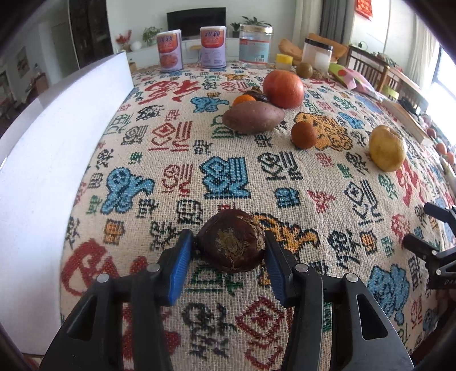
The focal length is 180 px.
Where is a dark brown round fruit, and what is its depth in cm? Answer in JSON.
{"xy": [231, 246], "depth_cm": 9.7}
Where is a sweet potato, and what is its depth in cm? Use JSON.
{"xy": [253, 120], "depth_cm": 17.6}
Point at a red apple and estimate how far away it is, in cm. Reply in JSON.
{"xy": [283, 89], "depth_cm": 21.6}
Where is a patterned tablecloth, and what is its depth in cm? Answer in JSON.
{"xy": [228, 177], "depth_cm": 16.2}
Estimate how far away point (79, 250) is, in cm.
11.2
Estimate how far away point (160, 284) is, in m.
0.065
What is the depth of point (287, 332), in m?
0.083
